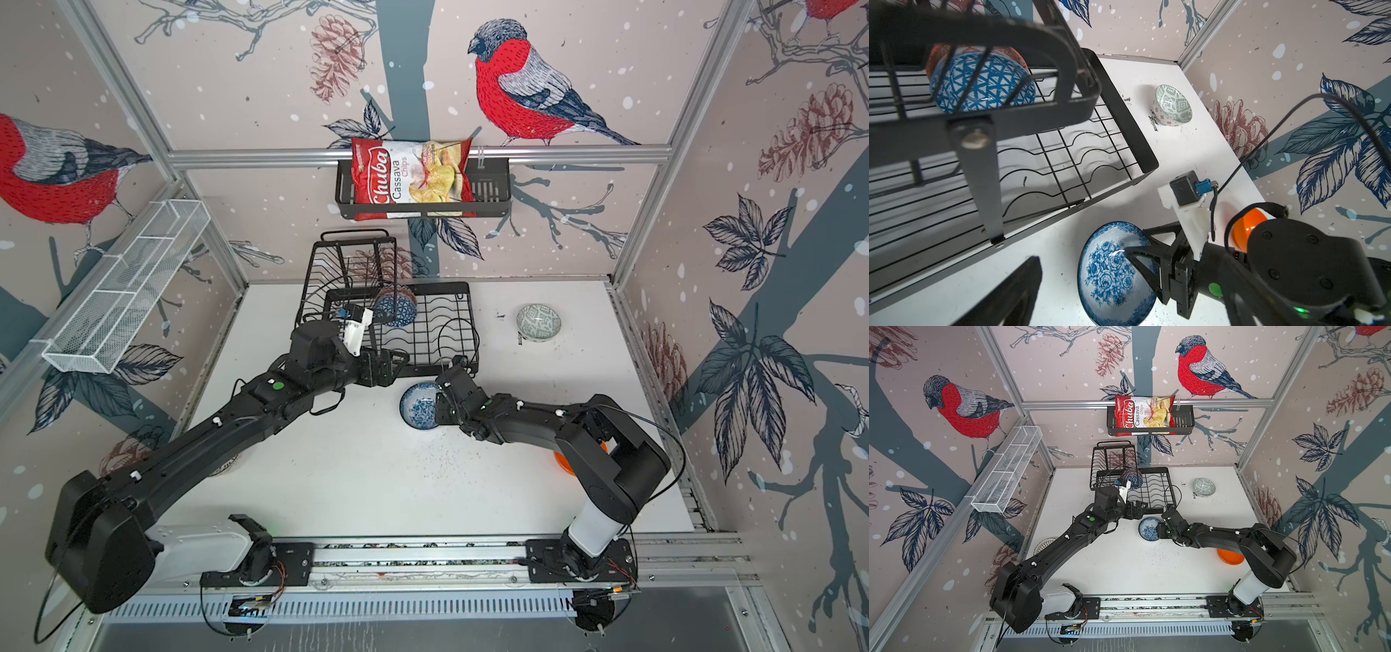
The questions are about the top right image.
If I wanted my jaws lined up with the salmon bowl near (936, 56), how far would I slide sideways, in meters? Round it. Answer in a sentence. I need to move sideways to line up with the salmon bowl near (936, 56), and the move is 0.22 meters to the left.
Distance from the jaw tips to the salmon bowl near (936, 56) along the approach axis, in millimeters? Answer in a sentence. The forward offset of the salmon bowl near (936, 56) from the gripper's fingertips along the approach axis is 181 millimeters.
